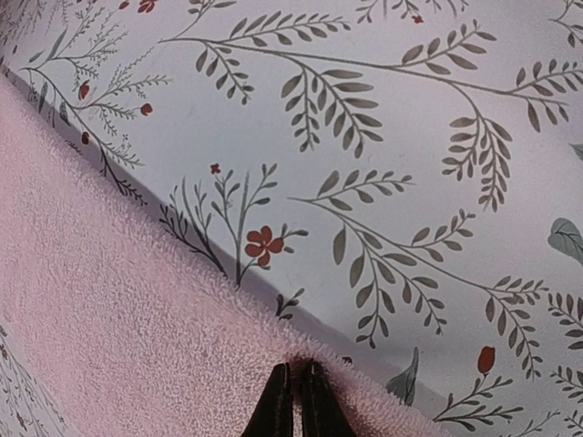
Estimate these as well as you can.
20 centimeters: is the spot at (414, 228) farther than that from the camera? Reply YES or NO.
NO.
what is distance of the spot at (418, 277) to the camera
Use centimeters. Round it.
9 centimeters, roughly.
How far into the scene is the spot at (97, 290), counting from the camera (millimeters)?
About 119 millimeters.
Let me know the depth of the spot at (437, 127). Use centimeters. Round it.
The spot at (437, 127) sits about 9 centimeters away.
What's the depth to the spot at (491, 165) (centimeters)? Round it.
Its depth is about 8 centimeters.
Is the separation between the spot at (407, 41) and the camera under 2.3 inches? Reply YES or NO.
NO.
